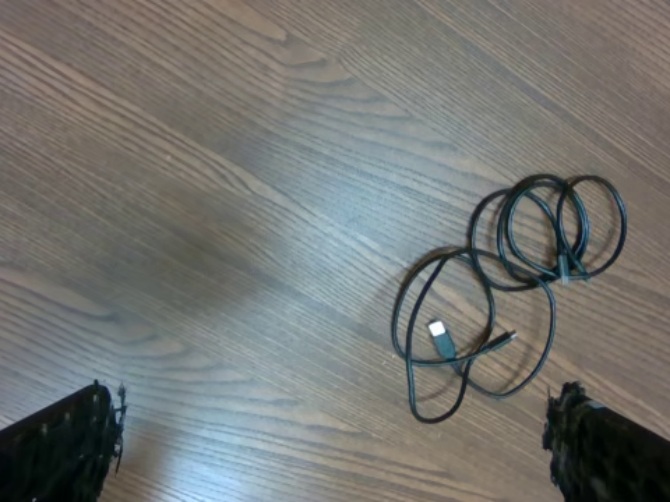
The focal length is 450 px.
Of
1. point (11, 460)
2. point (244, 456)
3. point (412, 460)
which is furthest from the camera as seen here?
point (412, 460)

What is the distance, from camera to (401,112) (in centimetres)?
42.0

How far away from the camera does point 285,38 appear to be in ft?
1.301

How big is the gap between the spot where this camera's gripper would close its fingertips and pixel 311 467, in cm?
38.1

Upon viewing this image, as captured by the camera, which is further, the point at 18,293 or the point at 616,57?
the point at 616,57

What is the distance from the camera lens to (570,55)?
445mm

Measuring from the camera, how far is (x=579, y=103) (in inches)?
17.75

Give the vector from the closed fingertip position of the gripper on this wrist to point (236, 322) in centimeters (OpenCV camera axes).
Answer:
(-8.9, 3.1, 31.4)

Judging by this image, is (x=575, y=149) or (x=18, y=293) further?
(x=575, y=149)

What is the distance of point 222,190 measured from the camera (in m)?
0.397

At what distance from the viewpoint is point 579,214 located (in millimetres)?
456

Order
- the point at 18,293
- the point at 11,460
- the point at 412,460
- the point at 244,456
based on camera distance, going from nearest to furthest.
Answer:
the point at 11,460, the point at 18,293, the point at 244,456, the point at 412,460

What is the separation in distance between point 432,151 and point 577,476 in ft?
1.212

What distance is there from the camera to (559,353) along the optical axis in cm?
47.0

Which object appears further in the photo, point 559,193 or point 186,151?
point 559,193

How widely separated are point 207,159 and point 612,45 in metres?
0.416

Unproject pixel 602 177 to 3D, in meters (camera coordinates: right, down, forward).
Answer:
(0.276, -0.076, 0.462)

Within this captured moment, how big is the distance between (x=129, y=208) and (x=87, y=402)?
33.2 cm

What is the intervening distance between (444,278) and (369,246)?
0.082 meters

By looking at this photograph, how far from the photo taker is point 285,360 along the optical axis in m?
0.420

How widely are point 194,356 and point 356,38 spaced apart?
12.61 inches

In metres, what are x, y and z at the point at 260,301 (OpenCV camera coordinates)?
(-0.067, 0.046, 0.411)

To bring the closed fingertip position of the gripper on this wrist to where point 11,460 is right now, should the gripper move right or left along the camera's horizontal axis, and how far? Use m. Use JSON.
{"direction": "left", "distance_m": 0.048}

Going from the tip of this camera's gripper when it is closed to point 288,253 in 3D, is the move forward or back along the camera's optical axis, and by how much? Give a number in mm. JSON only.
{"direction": "forward", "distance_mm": 317}

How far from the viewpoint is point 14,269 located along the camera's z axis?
0.374 metres

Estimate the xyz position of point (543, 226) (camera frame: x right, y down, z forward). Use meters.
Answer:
(0.211, -0.025, 0.455)

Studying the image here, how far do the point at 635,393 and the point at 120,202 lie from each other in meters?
0.561
